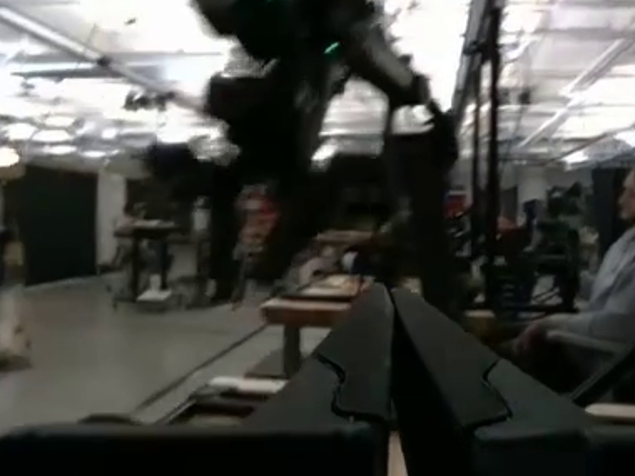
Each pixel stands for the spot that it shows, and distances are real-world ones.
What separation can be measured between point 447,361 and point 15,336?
13.682 ft

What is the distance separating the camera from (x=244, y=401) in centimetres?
81.7

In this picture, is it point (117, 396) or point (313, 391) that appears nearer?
point (313, 391)

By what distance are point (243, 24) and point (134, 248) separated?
4.83 metres

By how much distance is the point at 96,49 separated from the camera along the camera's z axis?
14.899 feet

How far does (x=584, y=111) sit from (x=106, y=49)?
3.98 metres

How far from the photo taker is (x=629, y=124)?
4.18 metres

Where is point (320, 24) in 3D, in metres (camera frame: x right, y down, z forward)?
(0.002, -0.171, 0.428)

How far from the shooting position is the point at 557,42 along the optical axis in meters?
3.81

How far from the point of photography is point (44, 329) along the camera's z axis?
173.27 inches

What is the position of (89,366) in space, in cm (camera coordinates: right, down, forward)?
(-145.5, 82.3, 356.2)

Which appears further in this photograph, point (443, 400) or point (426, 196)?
point (426, 196)

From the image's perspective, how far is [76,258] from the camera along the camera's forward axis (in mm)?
4454

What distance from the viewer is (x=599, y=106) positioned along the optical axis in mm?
4220

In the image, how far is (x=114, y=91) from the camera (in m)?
4.88

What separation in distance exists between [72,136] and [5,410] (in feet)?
8.88

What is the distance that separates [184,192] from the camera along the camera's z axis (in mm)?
404

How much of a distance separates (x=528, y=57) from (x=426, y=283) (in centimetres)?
388.9

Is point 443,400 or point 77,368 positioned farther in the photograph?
point 77,368

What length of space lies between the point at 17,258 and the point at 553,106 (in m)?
4.24

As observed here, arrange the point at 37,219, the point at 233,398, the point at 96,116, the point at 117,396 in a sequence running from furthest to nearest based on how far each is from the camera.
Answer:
the point at 96,116 → the point at 37,219 → the point at 117,396 → the point at 233,398

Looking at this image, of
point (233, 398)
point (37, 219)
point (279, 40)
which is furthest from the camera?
point (37, 219)

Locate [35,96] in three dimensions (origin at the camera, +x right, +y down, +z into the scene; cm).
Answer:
(-241.3, -122.2, 473.3)
